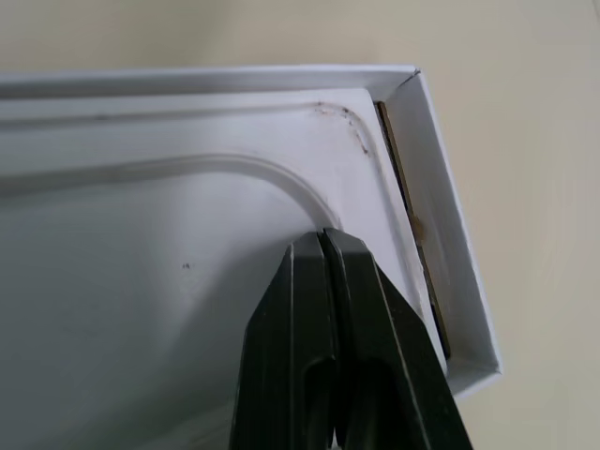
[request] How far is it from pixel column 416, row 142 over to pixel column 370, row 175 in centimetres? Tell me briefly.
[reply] approx 2.1 cm
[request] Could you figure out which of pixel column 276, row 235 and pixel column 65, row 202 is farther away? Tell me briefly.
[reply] Pixel column 276, row 235 is deeper.
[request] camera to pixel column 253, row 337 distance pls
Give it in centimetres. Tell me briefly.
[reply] Maybe 6.1 cm.
